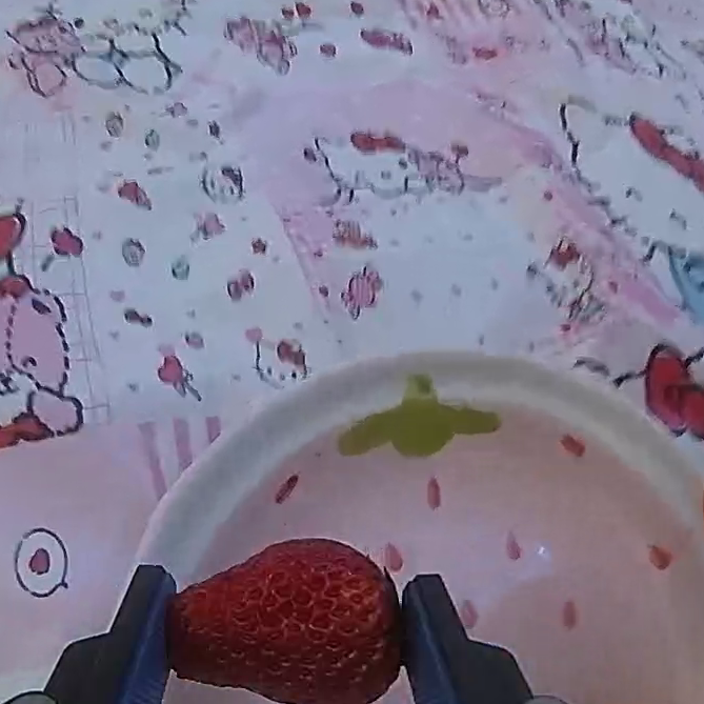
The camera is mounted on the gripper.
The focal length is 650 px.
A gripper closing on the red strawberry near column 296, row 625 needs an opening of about 40 mm.
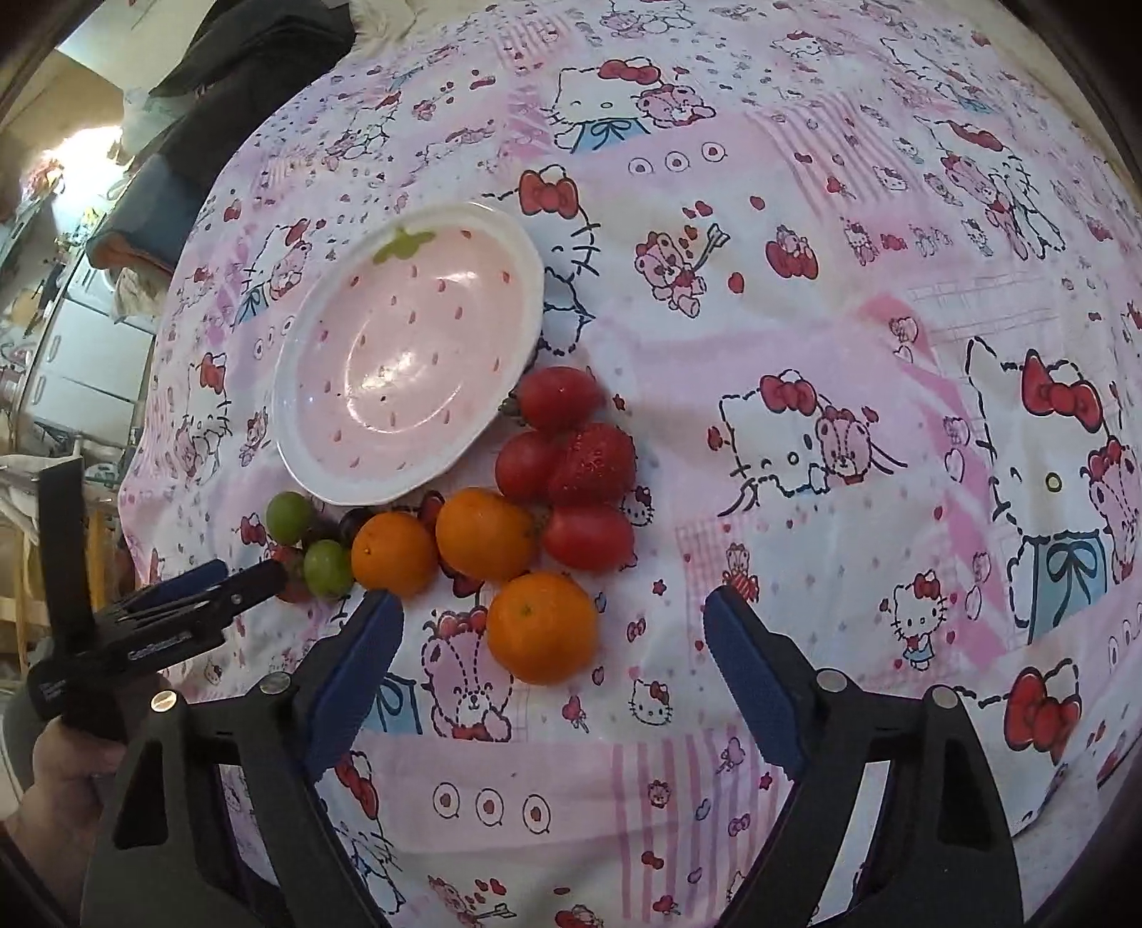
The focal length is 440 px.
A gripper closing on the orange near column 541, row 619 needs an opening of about 41 mm.
